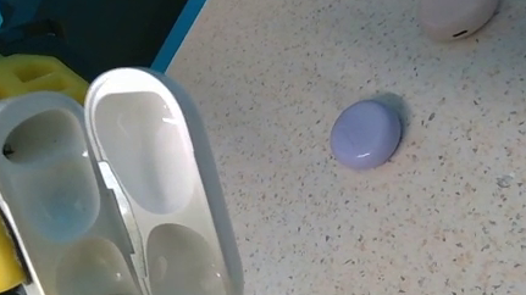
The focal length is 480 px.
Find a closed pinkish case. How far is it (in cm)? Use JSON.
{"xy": [460, 1], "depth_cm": 29.1}
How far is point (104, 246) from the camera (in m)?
0.099
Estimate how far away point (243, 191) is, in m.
0.422
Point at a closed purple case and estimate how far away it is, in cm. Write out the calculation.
Position in the image: (365, 134)
Edges: (349, 168), (382, 102)
Size in the image = √((382 − 349)² + (168 − 102)²) = 74 px
Physical size ≈ 4.8 cm
Depth = focal length × physical size / size in the image = 480 × 4.8 / 74 = 31.1 cm
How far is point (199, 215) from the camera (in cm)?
8.7
